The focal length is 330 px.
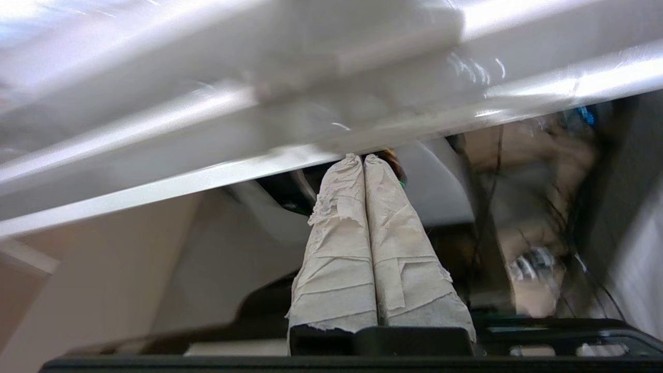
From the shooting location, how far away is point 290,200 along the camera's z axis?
856mm

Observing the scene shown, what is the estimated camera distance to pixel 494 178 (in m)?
1.038

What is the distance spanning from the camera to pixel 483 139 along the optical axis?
0.945 metres

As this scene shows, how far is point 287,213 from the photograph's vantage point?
89.2cm
